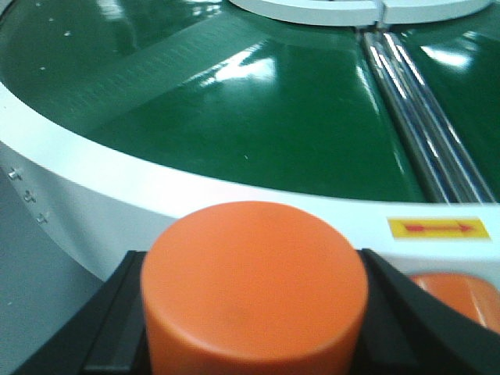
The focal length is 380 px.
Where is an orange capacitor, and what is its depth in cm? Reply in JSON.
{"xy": [254, 287], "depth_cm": 7.7}
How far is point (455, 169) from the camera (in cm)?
45.8
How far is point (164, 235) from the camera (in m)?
0.092
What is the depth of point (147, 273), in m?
0.082
